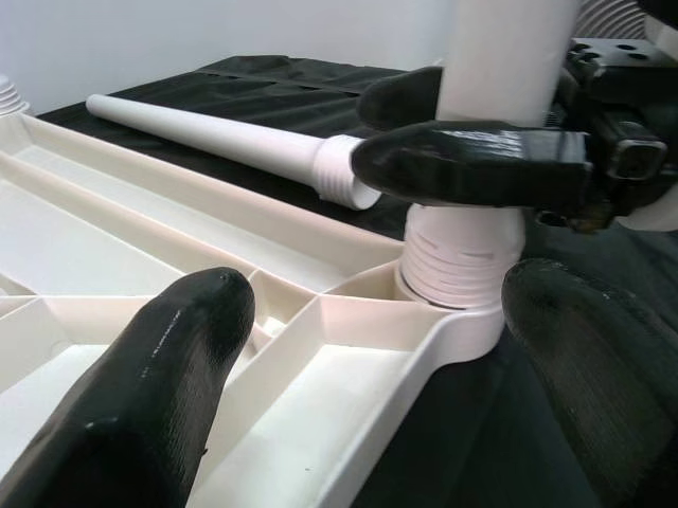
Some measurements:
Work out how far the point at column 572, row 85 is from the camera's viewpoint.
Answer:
Approximately 0.133m.
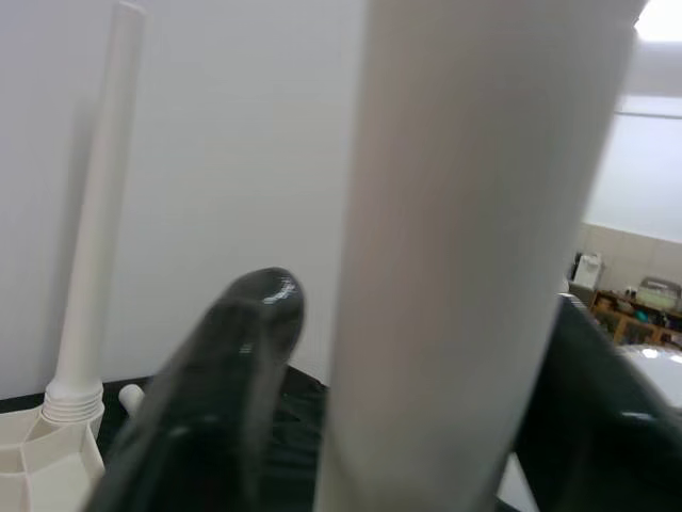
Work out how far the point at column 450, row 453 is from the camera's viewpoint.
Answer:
Approximately 0.062m.
